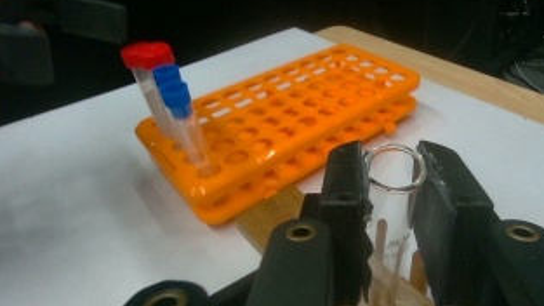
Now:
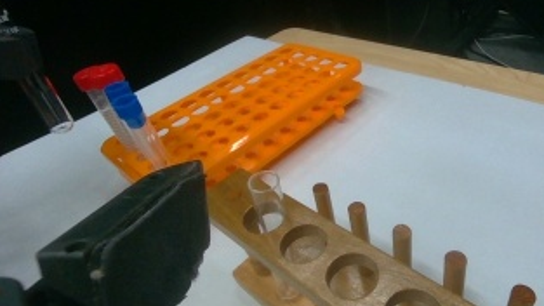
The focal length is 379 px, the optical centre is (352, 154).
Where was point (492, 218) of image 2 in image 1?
out of view
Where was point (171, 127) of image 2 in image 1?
[210, 117]
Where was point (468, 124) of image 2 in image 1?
[529, 162]
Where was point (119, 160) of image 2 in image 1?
[151, 145]
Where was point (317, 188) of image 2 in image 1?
hidden
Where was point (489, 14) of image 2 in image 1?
[534, 39]
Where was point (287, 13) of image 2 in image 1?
[330, 8]
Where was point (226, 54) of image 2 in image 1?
[272, 44]
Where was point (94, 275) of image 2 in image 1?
on the gripper
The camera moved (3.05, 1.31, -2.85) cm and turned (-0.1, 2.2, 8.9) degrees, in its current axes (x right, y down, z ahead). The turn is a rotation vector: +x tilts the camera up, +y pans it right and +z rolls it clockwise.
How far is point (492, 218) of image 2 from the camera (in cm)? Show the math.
Match in image 1: out of view, so can't triangulate
Depth ≈ 28.0 cm
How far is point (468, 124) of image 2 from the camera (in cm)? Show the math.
Match in image 1: (529, 162)
Lens distortion: small
Without the rotation = (529, 162) rotated by (0.1, -2.2, -8.9) degrees = (511, 135)
Shift in x = 511 − 468 = 43 px
Pixels from centre = 511 − 352 = 159 px
Depth = (focal length × move right − pixels from centre × move ahead) ÷ shift = (379 × 3.05 − 159 × (-2.85)) ÷ 43 = (1155.95 − (-453.15)) ÷ 43 = 1609.1 ÷ 43 = 37.4 cm
